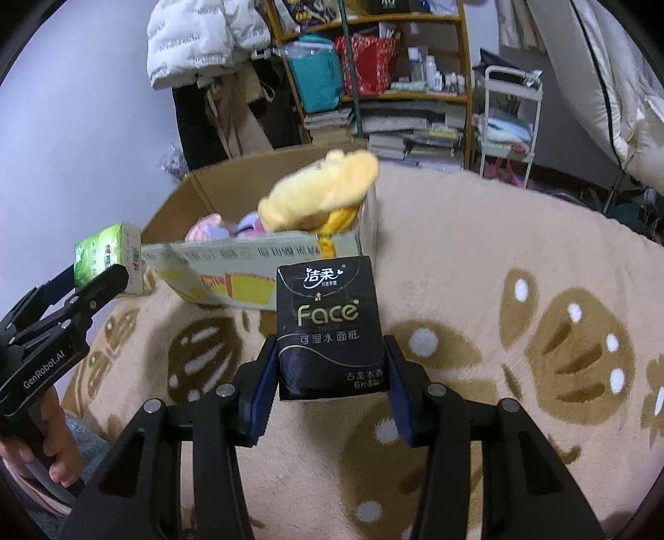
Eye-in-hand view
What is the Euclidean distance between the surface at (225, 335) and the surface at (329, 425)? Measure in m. Straight line: 0.153 m.
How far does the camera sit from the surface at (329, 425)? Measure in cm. I'd estimate 19.2 cm.
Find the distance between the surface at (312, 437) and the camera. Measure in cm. The surface at (312, 437) sits about 18.8 cm away.
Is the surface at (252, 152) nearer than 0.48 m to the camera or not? No
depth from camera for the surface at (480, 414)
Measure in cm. I'd say 6.7 cm.
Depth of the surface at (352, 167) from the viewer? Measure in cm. About 16.8 cm.
